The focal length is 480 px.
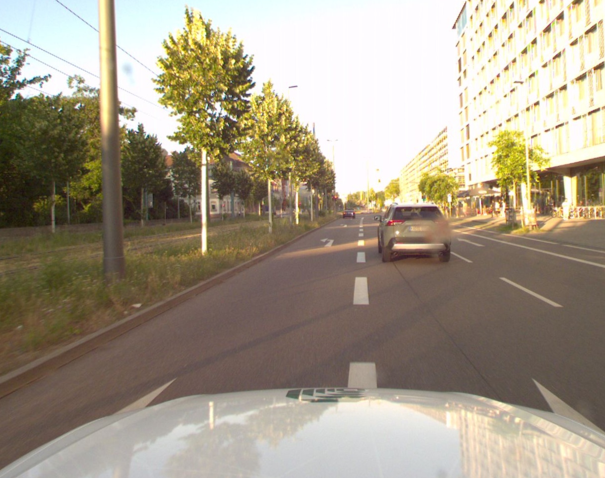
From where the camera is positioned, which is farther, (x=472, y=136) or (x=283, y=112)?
(x=472, y=136)

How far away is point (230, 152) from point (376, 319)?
26.8 ft

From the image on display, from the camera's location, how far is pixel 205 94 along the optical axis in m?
12.8

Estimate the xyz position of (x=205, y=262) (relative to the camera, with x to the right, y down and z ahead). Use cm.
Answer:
(-218, 50, 1105)

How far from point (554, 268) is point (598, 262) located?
199cm

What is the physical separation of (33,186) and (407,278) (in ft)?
129

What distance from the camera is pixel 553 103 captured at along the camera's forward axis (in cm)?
3996

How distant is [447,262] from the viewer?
12.8 m

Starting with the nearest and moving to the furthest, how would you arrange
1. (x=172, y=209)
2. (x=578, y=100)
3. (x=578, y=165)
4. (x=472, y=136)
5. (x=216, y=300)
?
(x=216, y=300)
(x=578, y=100)
(x=578, y=165)
(x=172, y=209)
(x=472, y=136)

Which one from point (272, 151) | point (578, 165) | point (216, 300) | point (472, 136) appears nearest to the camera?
point (216, 300)

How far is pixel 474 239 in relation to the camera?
847 inches

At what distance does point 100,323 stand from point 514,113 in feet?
168

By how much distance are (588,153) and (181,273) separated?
3330 centimetres

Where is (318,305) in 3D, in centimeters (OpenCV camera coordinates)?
(26, 101, 757)

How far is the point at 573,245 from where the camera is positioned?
1810 cm

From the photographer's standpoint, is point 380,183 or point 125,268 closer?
point 125,268

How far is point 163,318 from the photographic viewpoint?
6848 mm

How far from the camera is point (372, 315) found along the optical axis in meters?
6.80

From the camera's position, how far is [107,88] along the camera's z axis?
27.7 feet

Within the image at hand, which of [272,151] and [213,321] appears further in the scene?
[272,151]

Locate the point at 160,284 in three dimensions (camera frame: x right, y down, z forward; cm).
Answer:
(-247, 75, 857)

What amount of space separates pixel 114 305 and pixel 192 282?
2.36 metres

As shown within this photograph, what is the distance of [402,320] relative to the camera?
21.3ft
